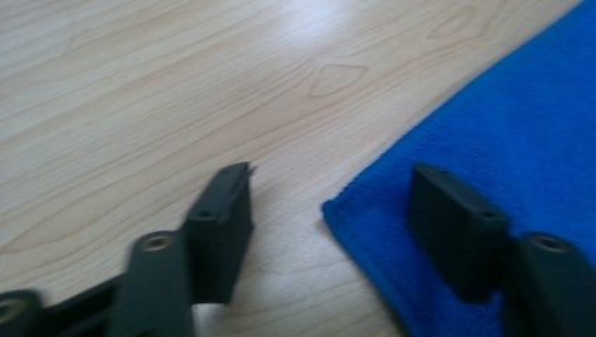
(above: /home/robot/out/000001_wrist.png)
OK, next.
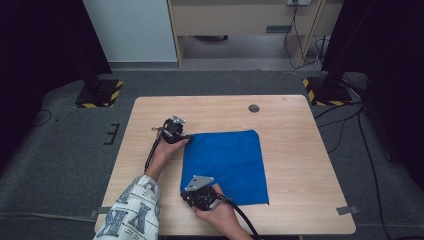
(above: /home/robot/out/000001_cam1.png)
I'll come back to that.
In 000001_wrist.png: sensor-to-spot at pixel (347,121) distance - 13 centimeters
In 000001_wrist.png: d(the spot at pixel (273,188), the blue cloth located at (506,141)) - 8 centimeters
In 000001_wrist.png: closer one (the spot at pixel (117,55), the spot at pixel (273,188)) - The spot at pixel (273,188)
